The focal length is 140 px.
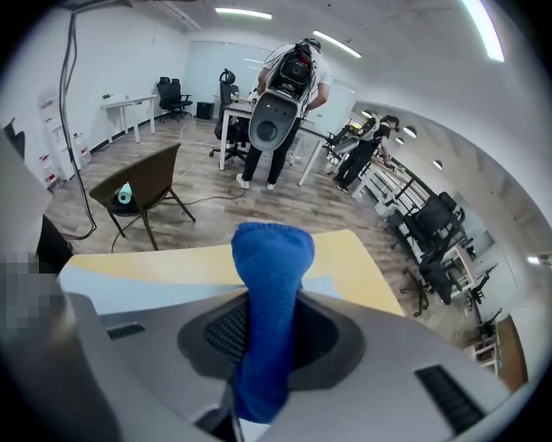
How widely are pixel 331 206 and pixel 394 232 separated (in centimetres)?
146.7

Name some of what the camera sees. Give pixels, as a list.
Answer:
- sheet (138, 292)
- cloth (271, 261)

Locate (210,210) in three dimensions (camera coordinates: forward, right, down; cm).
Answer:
(117.7, -60.0, -9.5)

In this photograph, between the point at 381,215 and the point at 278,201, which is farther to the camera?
the point at 381,215

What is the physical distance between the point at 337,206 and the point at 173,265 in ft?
6.809

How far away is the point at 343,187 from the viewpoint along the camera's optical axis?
94.52 inches

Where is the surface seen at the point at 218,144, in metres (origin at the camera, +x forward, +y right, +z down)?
(2.198, -1.049, -1.397)

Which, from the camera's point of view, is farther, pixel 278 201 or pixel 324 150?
pixel 324 150

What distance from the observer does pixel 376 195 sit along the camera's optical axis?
2.752 m

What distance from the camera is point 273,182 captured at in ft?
5.412

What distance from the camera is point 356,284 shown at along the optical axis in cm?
21.8

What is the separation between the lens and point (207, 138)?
2.292 m

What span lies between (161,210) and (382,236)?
279.5cm

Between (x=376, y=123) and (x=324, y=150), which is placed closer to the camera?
(x=376, y=123)

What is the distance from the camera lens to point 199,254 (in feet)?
0.597

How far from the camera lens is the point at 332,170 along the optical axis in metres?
3.040

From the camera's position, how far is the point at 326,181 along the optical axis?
243.9 cm

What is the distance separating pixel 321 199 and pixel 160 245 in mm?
1933
